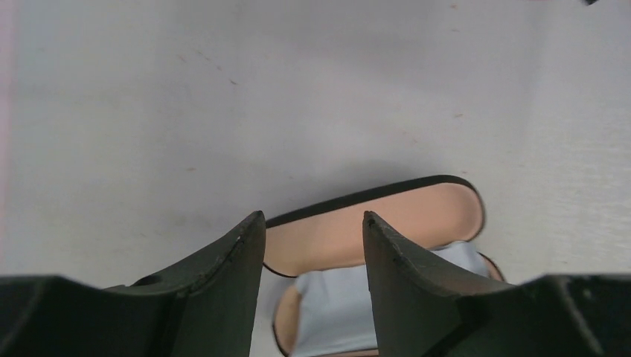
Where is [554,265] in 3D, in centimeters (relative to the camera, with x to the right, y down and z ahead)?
(15.4, 5.5, 20.5)

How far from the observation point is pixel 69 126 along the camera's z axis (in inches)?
13.53

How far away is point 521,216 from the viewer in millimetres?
210

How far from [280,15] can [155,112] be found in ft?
0.491

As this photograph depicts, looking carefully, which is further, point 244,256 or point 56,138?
point 56,138

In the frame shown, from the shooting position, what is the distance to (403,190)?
18.9 centimetres

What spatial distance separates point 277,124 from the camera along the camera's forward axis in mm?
265

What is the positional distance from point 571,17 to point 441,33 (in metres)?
0.076

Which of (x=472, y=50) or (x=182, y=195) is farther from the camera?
(x=182, y=195)

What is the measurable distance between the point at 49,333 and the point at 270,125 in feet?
0.793

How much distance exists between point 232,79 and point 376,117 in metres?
0.130

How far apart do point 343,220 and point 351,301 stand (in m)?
0.071

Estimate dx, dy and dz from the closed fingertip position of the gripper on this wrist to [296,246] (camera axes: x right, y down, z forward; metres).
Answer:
(-0.013, 0.030, 0.079)

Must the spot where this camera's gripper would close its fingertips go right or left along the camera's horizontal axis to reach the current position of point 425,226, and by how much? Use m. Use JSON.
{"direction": "right", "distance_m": 0.071}

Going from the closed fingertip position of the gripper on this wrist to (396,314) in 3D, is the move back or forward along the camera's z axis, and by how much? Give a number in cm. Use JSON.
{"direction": "back", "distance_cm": 6.4}

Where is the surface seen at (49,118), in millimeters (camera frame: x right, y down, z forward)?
(-299, -69, 353)

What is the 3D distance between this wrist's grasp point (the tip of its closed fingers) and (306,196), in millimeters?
109

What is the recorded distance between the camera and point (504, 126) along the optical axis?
0.212 meters

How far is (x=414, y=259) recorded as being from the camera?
0.087 m

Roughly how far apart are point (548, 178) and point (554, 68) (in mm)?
71

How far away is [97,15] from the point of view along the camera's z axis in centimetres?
32.7

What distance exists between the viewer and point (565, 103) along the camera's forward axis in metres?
0.201

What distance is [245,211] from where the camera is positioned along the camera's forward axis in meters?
0.276

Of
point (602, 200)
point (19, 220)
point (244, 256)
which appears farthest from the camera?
point (19, 220)

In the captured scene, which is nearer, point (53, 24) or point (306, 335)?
point (306, 335)

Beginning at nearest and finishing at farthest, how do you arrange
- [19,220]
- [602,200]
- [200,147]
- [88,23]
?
[602,200]
[200,147]
[88,23]
[19,220]

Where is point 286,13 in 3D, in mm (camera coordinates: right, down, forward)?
(-25, -136, 260)
